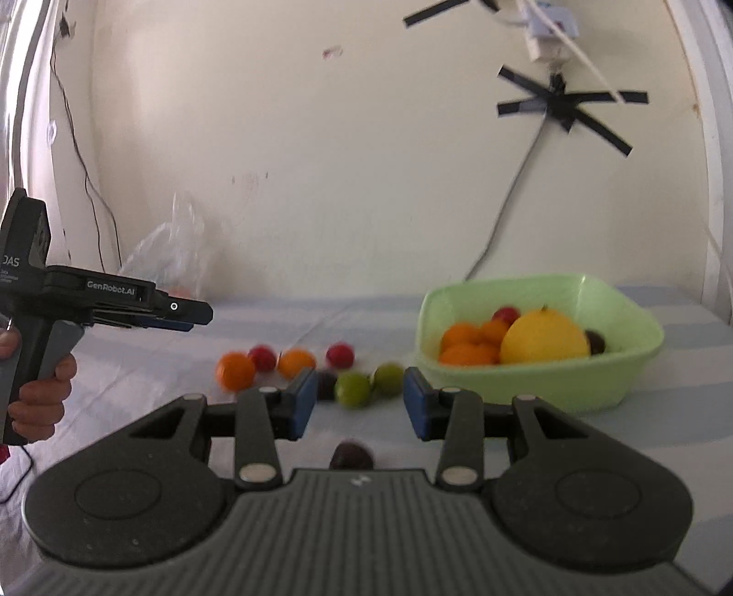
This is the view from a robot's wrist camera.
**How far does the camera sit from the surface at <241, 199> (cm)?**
56 cm

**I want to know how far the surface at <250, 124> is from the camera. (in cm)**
50 cm

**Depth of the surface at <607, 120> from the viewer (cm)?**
32 cm

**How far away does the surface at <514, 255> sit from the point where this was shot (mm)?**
436 mm

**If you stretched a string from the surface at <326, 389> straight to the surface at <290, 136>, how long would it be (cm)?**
41 cm

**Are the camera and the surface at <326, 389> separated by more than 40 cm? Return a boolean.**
False

